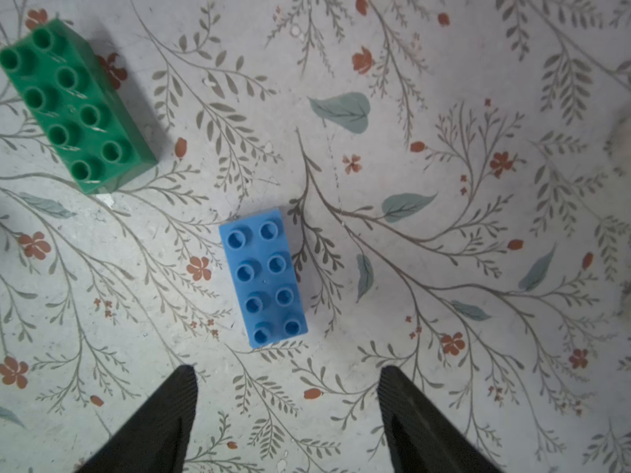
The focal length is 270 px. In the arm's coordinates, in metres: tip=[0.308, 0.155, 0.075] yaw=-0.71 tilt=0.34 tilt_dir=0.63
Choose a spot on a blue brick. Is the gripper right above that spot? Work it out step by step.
Blue brick: at (263, 278)
Spot straight below the gripper: (281, 324)
Gap right in the picture ≈ -0.009 m
Gap up in the picture ≈ 0.023 m
Picture right, in the arm's axes = (cos(yaw), sin(yaw)) = (cos(-0.71), sin(-0.71)) = (0.758, -0.652)
Picture up, in the arm's axes = (-sin(yaw), cos(yaw)) = (0.652, 0.758)
Move = gap right × picture right + gap up × picture up = -0.009 × (0.758, -0.652) + 0.023 × (0.652, 0.758) = (0.008, 0.023) m
Goal = tip + move = (0.308, 0.155) + (0.008, 0.023) = (0.316, 0.178) m
Distance to move = √(0.008² + 0.023²) = 0.024 m
Lined up (within 0.02 m)? 0.024 ≥ 0.02, so no
